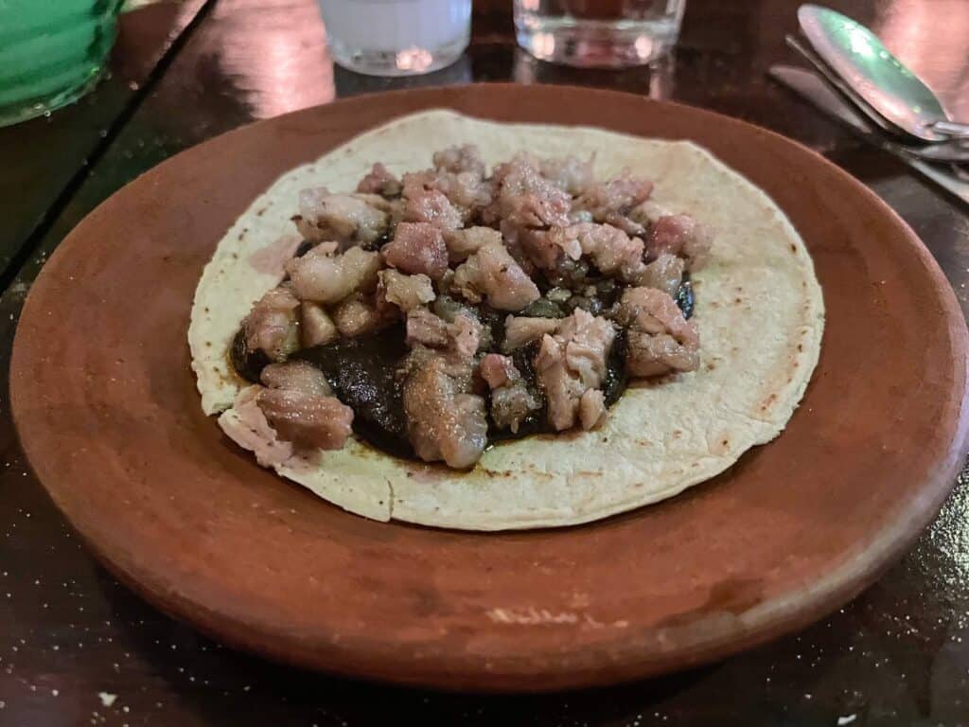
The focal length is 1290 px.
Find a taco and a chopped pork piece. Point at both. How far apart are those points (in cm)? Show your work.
Taco: at (503, 324), depth ≈ 30.9 cm
Chopped pork piece: at (443, 409), depth ≈ 28.3 cm
Gap in the image plane ≈ 2.4 cm
Depth gap = 30.9 - 28.3 = 2.6 cm
Distance = √(gap in the image plane² + depth gap²) = √(2.4² + 2.6²) = 3.5 cm
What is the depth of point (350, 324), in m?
0.30
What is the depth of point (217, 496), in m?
0.27
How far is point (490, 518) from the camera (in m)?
0.27
